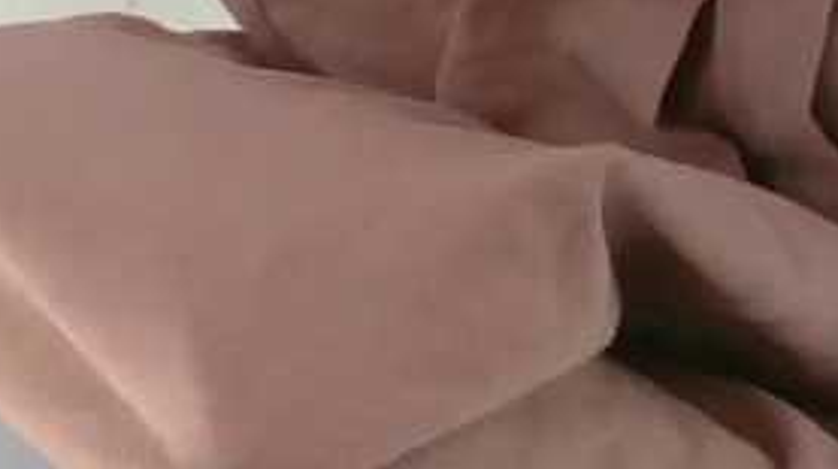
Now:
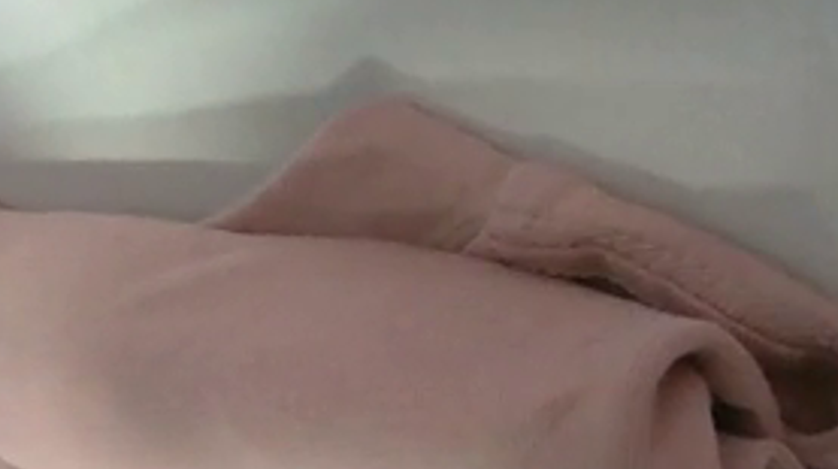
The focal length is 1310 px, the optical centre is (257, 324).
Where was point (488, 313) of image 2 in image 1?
out of view
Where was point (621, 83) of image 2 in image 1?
out of view
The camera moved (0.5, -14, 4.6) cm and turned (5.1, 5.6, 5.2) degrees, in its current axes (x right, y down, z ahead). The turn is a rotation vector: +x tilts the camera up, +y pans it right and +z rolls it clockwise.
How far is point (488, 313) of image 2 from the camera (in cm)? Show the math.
Same point in image 1: out of view, so can't triangulate
Depth ≈ 13.6 cm
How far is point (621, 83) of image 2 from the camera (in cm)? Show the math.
Same point in image 1: out of view, so can't triangulate
Depth ≈ 13.0 cm
